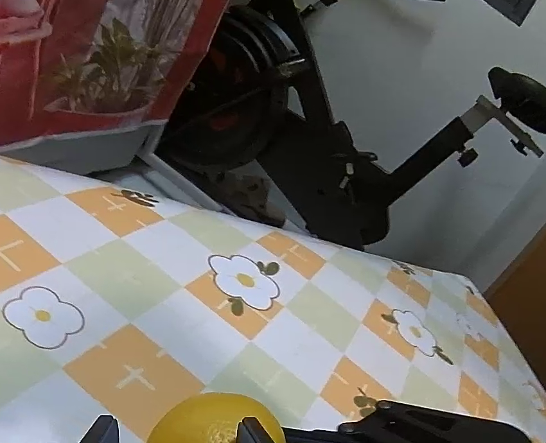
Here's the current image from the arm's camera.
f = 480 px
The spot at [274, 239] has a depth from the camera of 422 mm.
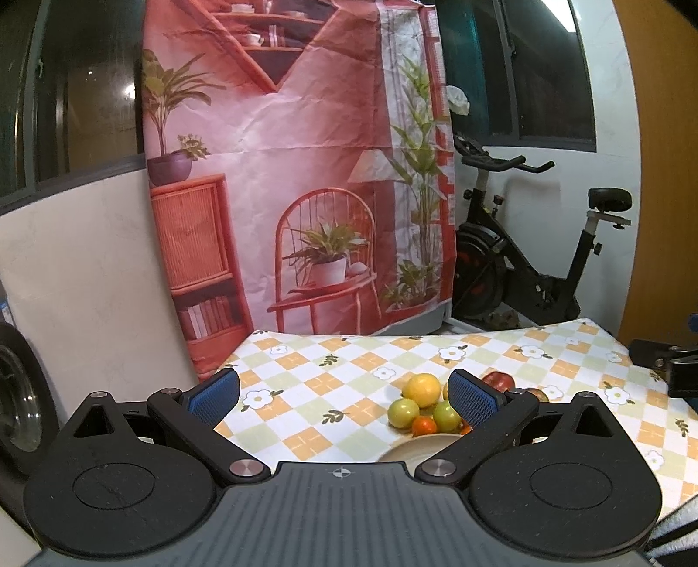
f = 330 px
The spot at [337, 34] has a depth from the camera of 864 mm.
